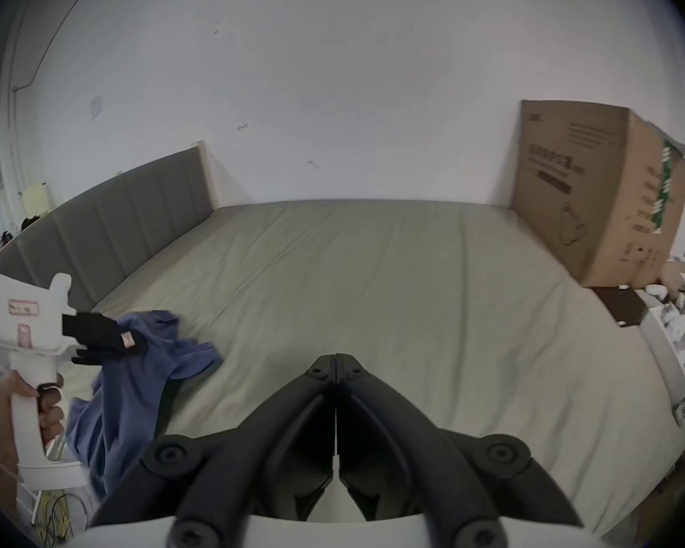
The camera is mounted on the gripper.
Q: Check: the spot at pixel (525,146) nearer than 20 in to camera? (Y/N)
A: N
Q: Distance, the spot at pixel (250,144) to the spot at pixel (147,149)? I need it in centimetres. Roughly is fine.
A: 79 cm
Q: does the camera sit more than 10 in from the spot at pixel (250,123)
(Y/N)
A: Y
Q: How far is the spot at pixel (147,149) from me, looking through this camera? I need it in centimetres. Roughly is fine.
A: 100 cm
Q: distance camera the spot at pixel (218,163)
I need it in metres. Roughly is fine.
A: 1.02 m
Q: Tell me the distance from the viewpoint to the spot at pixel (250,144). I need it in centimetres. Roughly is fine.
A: 95 cm
